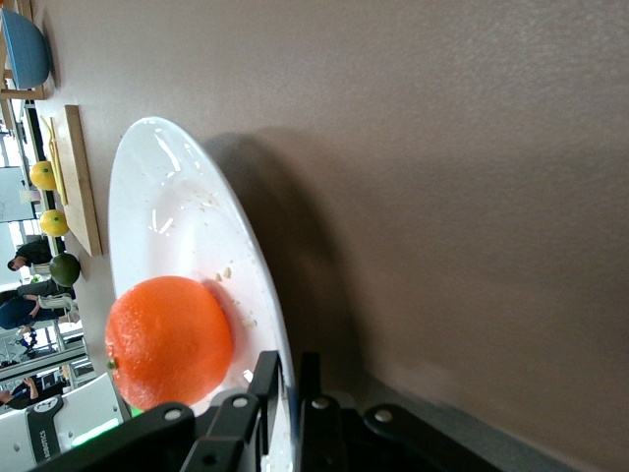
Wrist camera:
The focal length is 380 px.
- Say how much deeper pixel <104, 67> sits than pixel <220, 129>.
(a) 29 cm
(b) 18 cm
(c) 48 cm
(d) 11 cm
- (b) 18 cm
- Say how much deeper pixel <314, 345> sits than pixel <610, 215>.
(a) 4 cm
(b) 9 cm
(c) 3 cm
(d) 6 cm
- (b) 9 cm
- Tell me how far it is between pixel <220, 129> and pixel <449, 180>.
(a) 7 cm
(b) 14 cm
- (b) 14 cm
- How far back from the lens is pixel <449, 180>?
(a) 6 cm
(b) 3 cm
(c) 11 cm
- (c) 11 cm
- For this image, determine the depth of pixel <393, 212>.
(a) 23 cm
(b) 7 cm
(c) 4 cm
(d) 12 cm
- (d) 12 cm
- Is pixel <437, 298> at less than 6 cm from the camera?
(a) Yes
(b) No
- (b) No
